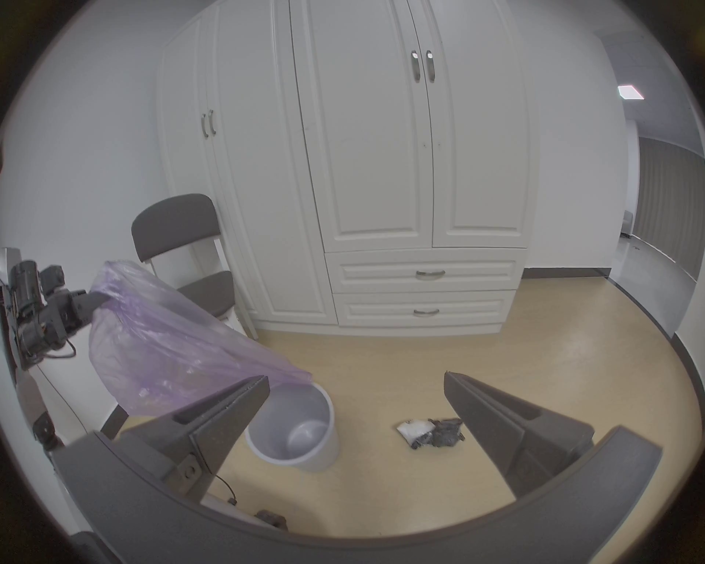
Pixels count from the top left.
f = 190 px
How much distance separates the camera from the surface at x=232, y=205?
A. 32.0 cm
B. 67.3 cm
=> B
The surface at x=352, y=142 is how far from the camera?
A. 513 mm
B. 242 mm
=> A
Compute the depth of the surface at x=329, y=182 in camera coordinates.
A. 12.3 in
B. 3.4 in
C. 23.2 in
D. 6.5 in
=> C
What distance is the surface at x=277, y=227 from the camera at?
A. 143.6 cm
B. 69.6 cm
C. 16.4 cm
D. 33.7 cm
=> B
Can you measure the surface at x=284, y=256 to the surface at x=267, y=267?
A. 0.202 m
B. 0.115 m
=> B
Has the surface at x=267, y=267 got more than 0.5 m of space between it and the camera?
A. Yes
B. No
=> A
